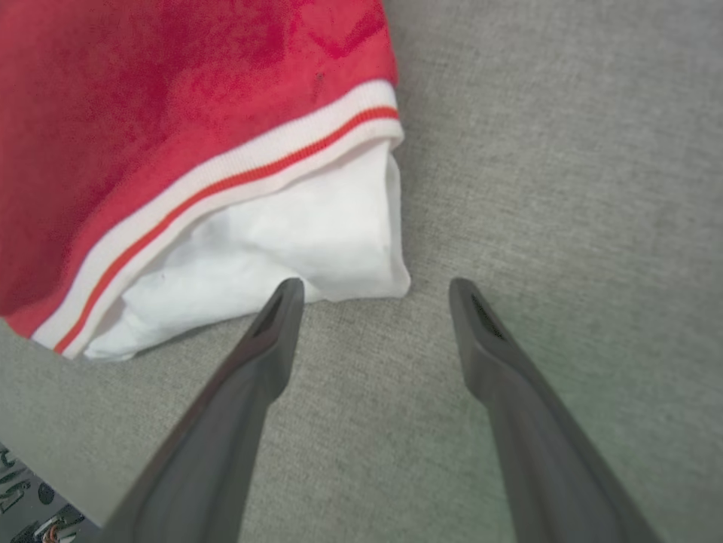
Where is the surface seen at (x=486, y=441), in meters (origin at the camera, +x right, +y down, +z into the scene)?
(0.039, 0.053, 0.112)

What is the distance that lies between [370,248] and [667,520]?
115mm

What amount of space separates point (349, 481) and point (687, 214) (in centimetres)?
13.5

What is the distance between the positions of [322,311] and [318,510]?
0.226 feet

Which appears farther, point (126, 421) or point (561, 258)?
point (126, 421)

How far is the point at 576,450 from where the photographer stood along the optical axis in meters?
0.061

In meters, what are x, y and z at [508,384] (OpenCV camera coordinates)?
(0.030, 0.023, 0.074)

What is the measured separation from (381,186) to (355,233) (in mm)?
14

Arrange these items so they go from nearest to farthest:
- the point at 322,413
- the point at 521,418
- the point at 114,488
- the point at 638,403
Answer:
1. the point at 521,418
2. the point at 638,403
3. the point at 322,413
4. the point at 114,488

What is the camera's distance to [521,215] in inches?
4.51

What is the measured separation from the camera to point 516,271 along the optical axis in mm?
113

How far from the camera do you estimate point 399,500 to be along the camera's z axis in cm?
11.9

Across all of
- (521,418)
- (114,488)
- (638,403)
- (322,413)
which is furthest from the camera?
(114,488)

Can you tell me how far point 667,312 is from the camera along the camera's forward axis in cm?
10.2

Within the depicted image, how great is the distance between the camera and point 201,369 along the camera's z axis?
0.143m

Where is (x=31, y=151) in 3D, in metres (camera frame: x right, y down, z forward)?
(-0.089, -0.032, 0.098)

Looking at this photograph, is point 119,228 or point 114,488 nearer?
point 119,228

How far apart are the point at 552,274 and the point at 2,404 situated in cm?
24.9

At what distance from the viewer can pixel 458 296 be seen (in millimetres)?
98

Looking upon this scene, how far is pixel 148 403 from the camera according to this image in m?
0.149

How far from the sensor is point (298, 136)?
0.101 m

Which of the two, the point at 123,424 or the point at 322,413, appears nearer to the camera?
the point at 322,413

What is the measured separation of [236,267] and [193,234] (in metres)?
0.016
